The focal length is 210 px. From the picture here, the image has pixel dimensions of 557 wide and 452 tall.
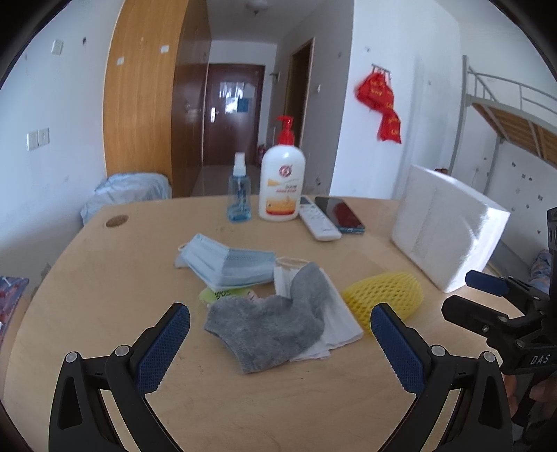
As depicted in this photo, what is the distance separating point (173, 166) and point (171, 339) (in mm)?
1719

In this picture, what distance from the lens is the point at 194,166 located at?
2604 mm

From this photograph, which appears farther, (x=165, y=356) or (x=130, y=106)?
(x=130, y=106)

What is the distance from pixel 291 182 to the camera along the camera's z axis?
37.9 cm

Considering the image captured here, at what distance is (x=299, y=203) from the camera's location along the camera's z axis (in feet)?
1.509

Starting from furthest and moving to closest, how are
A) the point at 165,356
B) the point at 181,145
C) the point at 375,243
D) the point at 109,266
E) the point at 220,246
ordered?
the point at 181,145
the point at 375,243
the point at 109,266
the point at 220,246
the point at 165,356

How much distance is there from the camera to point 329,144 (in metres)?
1.639

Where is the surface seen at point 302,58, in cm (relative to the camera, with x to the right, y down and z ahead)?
(29.2, -239.5, 201.6)

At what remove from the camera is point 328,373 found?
0.171 metres

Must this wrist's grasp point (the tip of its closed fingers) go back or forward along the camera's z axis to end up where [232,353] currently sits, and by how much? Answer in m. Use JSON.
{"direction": "forward", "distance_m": 0.053}

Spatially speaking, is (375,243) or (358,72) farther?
(358,72)

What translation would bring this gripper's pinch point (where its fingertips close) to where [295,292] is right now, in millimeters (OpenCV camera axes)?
(17, 19, 96)

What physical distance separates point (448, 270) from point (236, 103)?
4061 mm

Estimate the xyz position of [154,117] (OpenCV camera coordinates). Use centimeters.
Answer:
(-89.1, -89.0, 114.2)

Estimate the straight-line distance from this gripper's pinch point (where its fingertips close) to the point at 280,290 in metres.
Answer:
0.108

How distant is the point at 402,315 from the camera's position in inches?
8.57

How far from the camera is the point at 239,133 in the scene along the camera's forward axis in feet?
11.693

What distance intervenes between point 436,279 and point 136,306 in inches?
17.29

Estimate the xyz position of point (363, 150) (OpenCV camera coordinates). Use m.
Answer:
(0.703, -0.771, 1.586)

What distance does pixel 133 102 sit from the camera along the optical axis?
1017 millimetres

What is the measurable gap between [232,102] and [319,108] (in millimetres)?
2310

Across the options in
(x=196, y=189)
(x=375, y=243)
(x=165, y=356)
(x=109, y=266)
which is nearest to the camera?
(x=165, y=356)

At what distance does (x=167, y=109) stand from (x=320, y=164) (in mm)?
1369

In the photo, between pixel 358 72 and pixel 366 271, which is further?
pixel 358 72

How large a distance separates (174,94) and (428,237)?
1.724 metres

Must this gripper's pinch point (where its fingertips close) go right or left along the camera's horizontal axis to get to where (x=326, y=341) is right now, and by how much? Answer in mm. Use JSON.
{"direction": "right", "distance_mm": 48}

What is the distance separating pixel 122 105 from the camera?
3.252 feet
